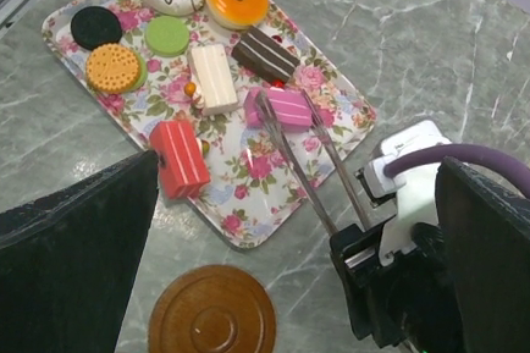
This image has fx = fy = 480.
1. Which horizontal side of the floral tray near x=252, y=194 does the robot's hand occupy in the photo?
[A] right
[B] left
A
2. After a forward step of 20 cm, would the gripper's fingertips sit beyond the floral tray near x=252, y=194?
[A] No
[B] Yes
B
